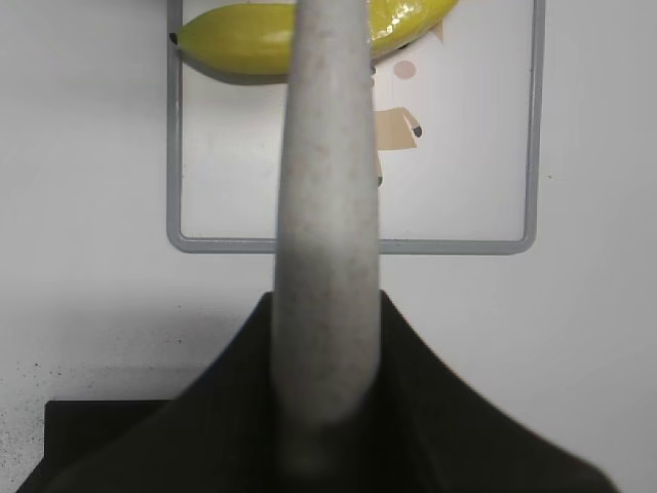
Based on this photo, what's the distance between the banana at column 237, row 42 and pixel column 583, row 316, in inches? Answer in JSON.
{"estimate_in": 10.7}

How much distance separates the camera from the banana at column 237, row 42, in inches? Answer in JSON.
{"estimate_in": 10.1}

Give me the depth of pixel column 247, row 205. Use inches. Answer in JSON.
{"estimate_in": 11.6}

